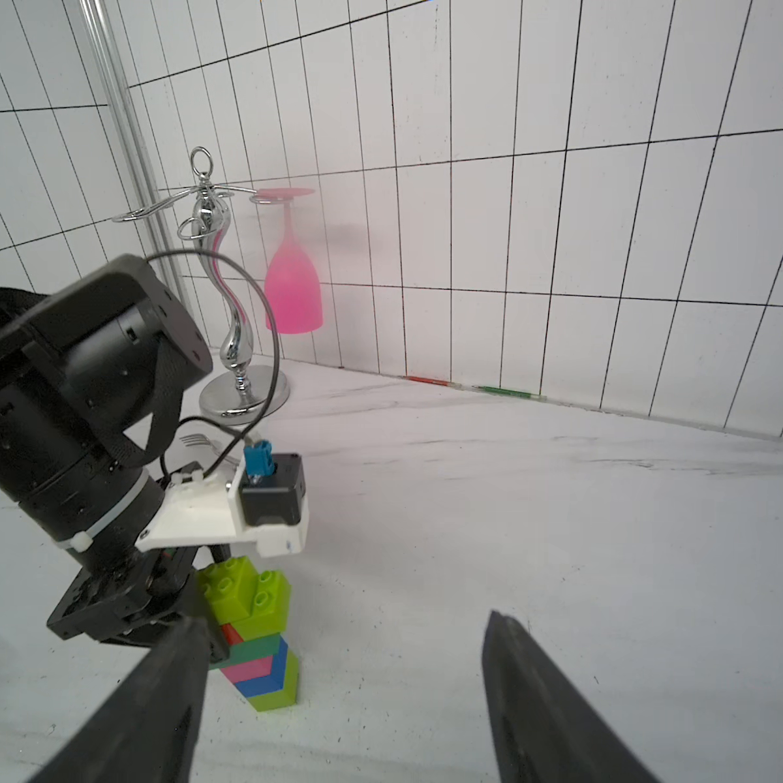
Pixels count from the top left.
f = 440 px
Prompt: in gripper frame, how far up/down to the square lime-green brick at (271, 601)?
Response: 15.2 cm down.

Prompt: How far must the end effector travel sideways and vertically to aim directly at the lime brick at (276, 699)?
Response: 5.1 cm left; 24.1 cm down.

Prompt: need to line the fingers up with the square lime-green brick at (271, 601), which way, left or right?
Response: Left.

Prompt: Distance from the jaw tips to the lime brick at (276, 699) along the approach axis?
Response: 12.9 cm.

